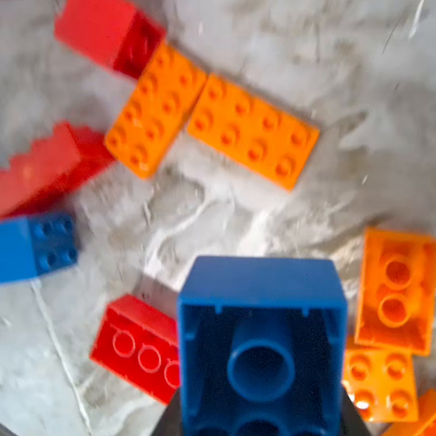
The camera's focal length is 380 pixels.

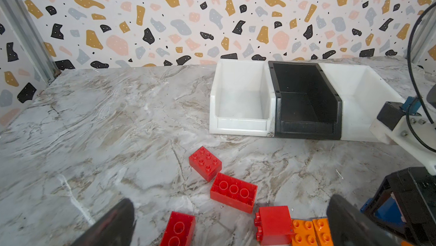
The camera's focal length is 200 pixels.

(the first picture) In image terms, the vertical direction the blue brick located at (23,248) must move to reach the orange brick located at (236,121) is up.
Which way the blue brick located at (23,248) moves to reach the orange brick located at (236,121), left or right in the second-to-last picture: right.
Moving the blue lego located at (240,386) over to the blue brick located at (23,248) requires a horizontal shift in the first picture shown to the left.
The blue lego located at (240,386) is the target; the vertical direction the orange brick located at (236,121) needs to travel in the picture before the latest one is down.
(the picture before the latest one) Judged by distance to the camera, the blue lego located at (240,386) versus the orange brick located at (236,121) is closer.
